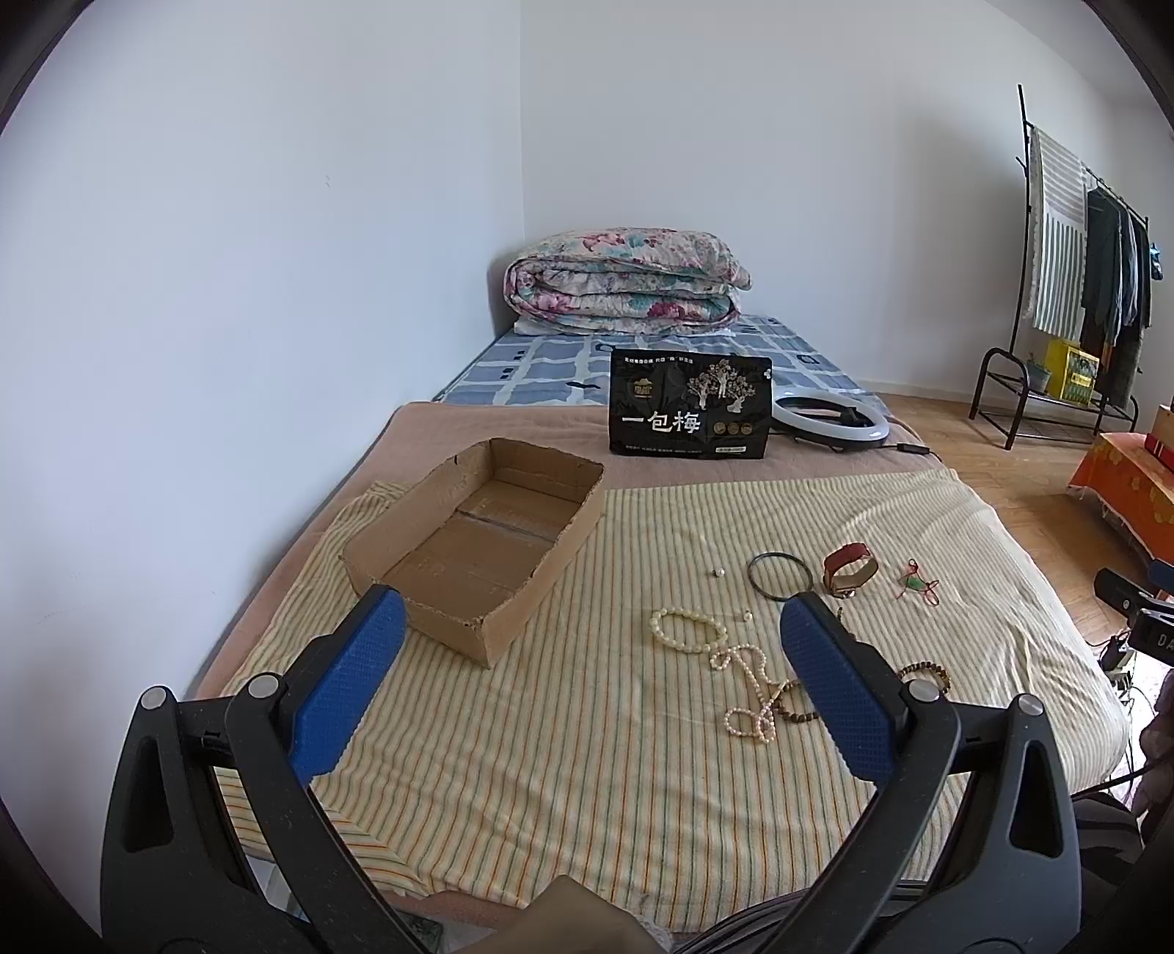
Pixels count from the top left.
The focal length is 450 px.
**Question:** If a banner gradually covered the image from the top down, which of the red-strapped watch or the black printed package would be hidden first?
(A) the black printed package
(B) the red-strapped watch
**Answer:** (A) the black printed package

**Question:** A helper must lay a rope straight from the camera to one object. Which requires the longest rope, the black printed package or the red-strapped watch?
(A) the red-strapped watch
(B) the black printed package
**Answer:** (B) the black printed package

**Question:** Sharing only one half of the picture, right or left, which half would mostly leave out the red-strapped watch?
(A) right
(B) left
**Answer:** (B) left

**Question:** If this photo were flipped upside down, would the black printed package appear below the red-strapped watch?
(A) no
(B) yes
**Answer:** (B) yes

